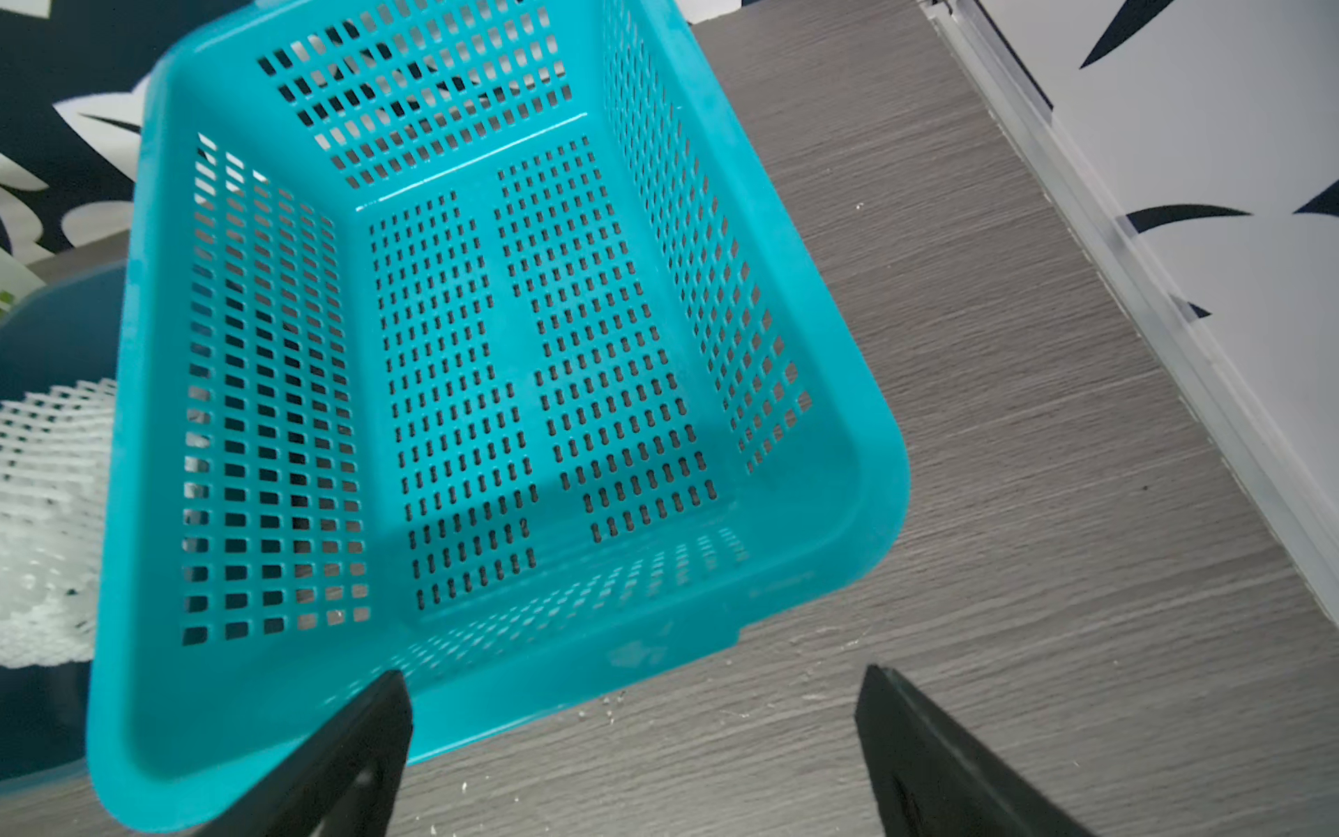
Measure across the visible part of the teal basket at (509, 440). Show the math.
Real size ≈ 26.3 cm
Edge pixels: (115, 445), (805, 250)
Size in pixels = √((805 - 115)² + (445 - 250)²) = 717 px
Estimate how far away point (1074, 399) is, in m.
0.23
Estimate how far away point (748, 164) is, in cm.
16.8
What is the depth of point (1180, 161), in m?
0.26
